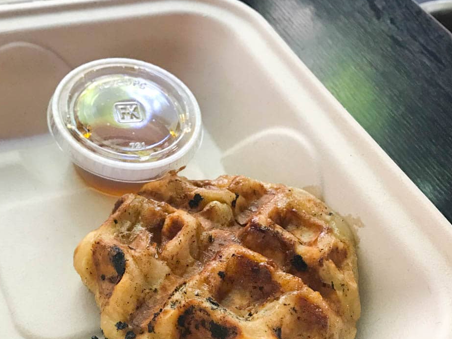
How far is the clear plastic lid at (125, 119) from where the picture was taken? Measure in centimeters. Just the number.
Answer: 37.5
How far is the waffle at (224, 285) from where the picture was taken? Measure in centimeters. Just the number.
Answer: 30.5
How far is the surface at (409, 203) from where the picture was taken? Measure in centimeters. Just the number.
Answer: 32.4
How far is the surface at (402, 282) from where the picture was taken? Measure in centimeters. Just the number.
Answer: 31.4
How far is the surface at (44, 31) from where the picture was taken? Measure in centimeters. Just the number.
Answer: 37.1
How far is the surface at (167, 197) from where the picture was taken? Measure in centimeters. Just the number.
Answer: 33.9
